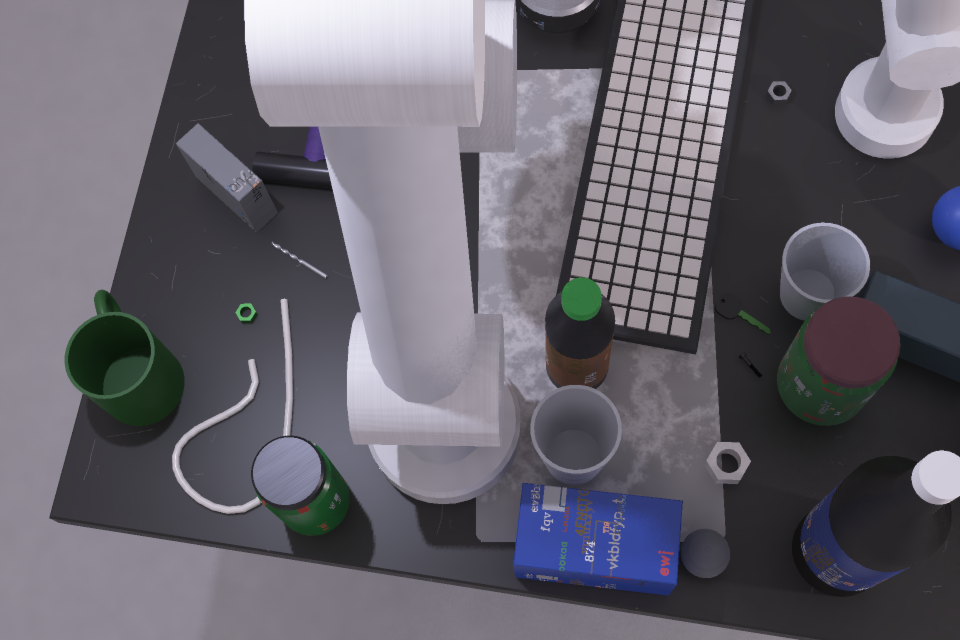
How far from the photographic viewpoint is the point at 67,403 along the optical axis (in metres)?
2.123

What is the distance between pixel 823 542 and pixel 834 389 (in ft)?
0.403

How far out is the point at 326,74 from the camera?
61.1 cm

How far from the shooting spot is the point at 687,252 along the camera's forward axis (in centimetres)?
112.4

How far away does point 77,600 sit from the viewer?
6.611 feet

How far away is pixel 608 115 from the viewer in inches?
46.17

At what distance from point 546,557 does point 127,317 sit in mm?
399

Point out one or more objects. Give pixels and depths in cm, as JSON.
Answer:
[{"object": "box", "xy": [227, 177], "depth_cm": 111.3}]

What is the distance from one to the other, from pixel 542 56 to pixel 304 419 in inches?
16.39

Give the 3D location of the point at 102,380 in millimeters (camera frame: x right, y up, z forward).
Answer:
(-336, -54, 1127)

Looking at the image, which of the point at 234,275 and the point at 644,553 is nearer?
the point at 644,553

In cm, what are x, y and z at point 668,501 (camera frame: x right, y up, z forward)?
(14.8, -14.3, 99.7)

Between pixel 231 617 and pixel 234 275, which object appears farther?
pixel 231 617

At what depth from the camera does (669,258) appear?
3.686 ft

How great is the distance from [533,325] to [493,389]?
23.3cm

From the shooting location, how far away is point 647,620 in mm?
1958

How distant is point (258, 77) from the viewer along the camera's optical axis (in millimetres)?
613

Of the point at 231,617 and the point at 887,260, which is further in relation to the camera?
the point at 231,617
